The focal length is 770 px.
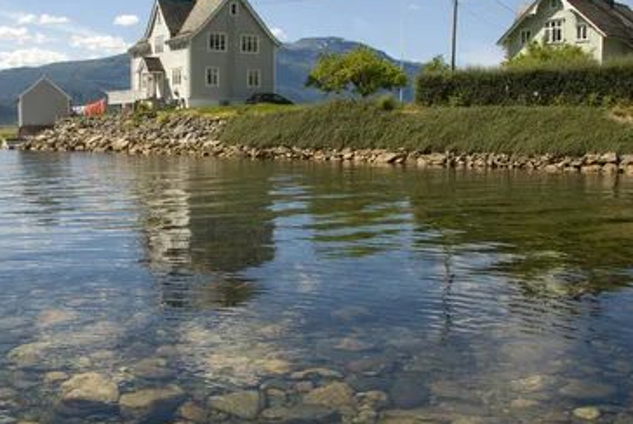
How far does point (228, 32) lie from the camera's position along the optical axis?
66235 mm

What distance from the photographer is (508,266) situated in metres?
10.1

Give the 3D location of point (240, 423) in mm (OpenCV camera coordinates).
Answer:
(-463, 1292, 4695)

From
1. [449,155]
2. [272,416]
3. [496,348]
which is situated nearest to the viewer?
[272,416]

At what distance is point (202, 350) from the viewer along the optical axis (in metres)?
6.07

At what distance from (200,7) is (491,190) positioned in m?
50.1

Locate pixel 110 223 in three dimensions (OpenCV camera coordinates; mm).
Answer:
(-3933, 214, 14477)

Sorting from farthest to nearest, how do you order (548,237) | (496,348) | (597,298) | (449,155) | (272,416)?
(449,155) > (548,237) > (597,298) > (496,348) > (272,416)

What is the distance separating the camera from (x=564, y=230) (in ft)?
46.5

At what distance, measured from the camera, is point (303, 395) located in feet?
17.0

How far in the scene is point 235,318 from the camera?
708cm

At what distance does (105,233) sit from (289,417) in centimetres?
886

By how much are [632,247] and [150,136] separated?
1974 inches

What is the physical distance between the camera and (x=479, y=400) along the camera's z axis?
515 centimetres

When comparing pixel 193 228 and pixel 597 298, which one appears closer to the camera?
pixel 597 298

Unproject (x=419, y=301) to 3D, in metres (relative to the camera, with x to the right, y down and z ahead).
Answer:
(1.04, 0.91, 7.98)

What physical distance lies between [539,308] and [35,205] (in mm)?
13664

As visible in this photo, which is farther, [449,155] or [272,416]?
[449,155]

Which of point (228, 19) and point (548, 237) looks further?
point (228, 19)

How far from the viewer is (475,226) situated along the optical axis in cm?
1461

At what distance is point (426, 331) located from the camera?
6.80m

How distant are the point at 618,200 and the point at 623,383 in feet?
52.9

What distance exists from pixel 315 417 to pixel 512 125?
37688 millimetres
